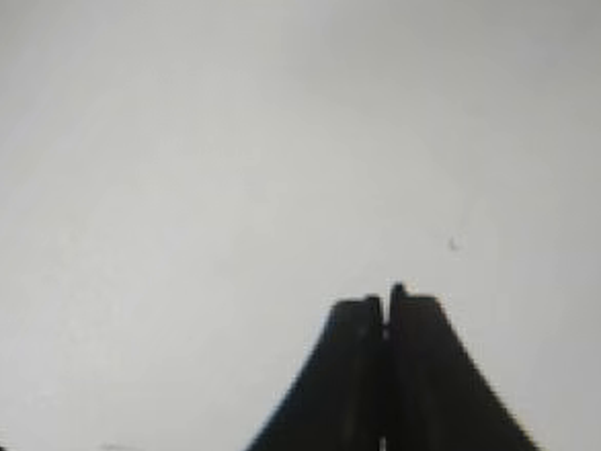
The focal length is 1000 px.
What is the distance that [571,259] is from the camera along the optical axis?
29.8 centimetres

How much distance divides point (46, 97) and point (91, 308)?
2.56 inches

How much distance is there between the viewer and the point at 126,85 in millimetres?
300

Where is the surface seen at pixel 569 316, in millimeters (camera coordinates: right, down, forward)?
(81, 28, 302)

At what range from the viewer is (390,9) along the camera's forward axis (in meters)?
0.29

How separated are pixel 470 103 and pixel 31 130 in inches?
5.11

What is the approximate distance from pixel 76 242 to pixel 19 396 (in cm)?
5.2

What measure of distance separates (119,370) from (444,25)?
144 mm

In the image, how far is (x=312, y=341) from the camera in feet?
1.02

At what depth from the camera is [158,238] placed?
12.16 inches

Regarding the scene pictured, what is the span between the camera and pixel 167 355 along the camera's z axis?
31.6 cm

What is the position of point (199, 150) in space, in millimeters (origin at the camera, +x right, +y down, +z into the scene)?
(-30, -22, 302)

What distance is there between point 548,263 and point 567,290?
10mm

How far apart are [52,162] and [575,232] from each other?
15.7 cm

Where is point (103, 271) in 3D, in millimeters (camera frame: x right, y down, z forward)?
(-59, 14, 312)

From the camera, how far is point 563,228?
11.66 inches

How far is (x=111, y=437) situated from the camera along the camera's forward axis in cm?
32.3

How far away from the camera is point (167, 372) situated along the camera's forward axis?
317mm
